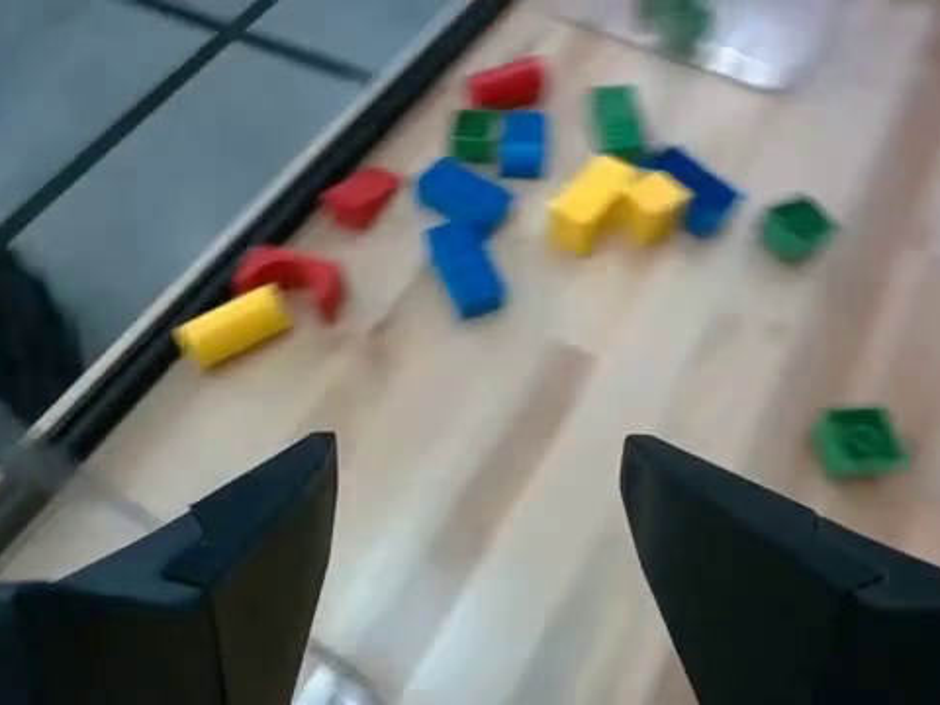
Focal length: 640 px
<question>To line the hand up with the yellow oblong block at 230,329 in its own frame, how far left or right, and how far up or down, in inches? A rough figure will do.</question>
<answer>Go 5 inches to the left and 2 inches down.</answer>
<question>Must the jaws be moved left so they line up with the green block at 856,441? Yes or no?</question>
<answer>No.</answer>
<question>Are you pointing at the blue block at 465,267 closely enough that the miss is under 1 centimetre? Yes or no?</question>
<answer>No.</answer>
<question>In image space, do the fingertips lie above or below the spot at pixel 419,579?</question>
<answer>In the picture, the fingertips are above the spot at pixel 419,579.</answer>
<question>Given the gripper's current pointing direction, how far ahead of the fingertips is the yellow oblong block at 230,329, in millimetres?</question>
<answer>That'd be 264 millimetres.</answer>
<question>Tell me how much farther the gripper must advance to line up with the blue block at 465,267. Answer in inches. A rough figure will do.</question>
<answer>11 inches from the fingertips.</answer>
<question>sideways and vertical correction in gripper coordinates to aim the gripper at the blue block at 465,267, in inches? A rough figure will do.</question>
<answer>To line the gripper up with the blue block at 465,267 in its own frame, it should move 1 inch to the right and 1 inch down.</answer>
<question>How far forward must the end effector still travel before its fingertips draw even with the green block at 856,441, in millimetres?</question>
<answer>The green block at 856,441 is 188 millimetres ahead.</answer>
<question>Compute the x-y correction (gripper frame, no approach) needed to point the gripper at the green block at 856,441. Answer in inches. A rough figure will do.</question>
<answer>The in-plane displacement from the gripper axis to the green block at 856,441 amounts to 8 inches to the right and 4 inches down.</answer>
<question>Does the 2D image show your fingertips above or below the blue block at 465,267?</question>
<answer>In the 2D image, the fingertips are below the blue block at 465,267.</answer>
